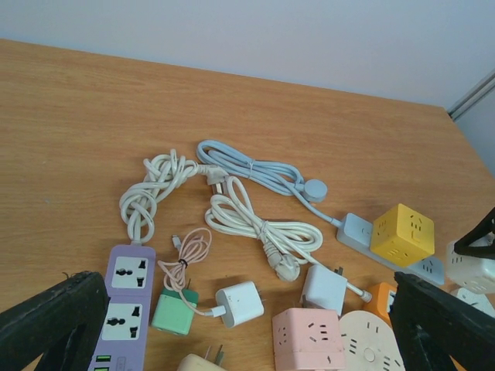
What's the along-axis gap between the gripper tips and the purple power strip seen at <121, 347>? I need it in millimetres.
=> roughly 115mm
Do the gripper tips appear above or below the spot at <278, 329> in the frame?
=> above
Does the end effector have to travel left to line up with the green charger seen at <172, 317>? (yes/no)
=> yes
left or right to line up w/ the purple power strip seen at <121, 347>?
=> left
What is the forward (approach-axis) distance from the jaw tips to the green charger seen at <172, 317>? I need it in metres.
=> roughly 0.151m
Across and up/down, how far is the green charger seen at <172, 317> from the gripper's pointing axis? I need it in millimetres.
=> 79mm to the left; 193mm down
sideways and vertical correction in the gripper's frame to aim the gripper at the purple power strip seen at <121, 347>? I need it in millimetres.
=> 120mm to the left; 193mm down
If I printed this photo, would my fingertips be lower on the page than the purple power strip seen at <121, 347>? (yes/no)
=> no
